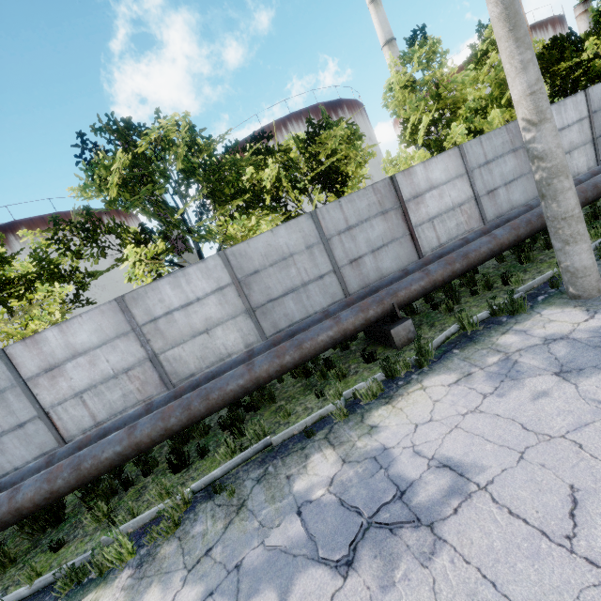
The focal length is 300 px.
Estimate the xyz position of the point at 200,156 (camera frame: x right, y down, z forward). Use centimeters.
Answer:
(-295, -426, 888)

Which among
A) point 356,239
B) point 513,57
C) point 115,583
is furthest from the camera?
point 356,239

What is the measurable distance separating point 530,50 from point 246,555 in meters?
8.09

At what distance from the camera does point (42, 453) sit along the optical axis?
7684 mm

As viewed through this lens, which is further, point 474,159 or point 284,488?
point 474,159

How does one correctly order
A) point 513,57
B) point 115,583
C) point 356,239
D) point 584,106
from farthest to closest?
point 584,106, point 356,239, point 513,57, point 115,583

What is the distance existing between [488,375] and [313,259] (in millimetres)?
5615

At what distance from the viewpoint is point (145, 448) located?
18.0 ft

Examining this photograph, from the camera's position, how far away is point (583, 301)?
5320 millimetres

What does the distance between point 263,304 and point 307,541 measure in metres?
6.12

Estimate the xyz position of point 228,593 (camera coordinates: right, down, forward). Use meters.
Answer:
(-0.76, 3.12, 3.19)

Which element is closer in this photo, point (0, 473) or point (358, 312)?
point (358, 312)

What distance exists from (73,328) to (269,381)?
550 centimetres

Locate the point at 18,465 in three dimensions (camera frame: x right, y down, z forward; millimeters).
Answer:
(-7109, 4152, 7570)

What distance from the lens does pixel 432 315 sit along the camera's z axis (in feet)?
25.0

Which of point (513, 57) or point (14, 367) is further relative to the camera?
point (14, 367)

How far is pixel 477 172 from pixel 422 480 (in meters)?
10.7

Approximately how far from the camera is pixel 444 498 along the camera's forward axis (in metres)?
3.14

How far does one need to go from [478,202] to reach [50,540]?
562 inches

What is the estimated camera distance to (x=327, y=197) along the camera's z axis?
13.7 meters

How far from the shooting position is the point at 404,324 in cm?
662

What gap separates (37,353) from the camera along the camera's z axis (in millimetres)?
7512

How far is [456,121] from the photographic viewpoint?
12453 millimetres
